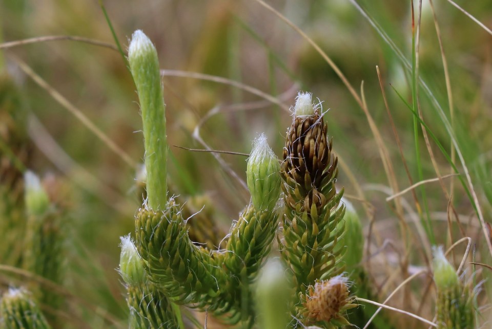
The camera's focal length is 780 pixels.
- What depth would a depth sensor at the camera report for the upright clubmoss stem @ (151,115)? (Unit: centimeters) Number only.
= 13.1
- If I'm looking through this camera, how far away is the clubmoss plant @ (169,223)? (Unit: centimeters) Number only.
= 13.2
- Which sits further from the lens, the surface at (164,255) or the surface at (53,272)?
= surface at (53,272)
